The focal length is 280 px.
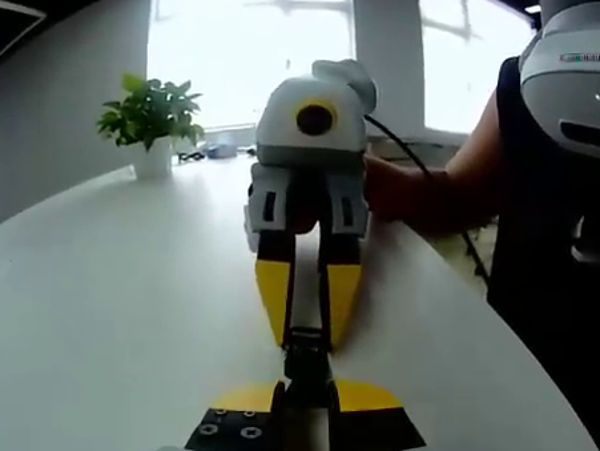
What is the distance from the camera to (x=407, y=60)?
2021 millimetres

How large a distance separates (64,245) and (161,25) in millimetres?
2518

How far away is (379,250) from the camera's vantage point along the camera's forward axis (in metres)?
0.276

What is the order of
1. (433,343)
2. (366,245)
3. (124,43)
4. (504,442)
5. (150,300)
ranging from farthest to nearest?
(124,43), (366,245), (150,300), (433,343), (504,442)

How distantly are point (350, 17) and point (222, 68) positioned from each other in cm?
117.9

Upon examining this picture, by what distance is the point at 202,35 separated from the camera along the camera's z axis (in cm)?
190.7

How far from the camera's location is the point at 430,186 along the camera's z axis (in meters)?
0.333

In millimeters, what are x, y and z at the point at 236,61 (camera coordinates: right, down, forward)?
(-525, -1378, 2029)

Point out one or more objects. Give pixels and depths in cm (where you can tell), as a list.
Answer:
- white desk (73, 327): 15.8 cm
- desk before bright windows (127, 302)
- potted green plant (150, 124): 72.0 cm

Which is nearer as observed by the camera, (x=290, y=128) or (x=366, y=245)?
(x=290, y=128)

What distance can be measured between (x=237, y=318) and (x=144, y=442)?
0.348 ft

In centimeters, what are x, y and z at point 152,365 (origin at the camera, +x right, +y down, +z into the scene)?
(-8.9, 8.2, 13.7)

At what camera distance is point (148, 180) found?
0.779 metres

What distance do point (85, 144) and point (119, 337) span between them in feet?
8.808

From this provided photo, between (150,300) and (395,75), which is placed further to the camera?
(395,75)

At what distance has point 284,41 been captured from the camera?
200.3 cm

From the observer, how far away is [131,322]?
17.3 cm

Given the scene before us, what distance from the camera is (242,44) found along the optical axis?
1979mm
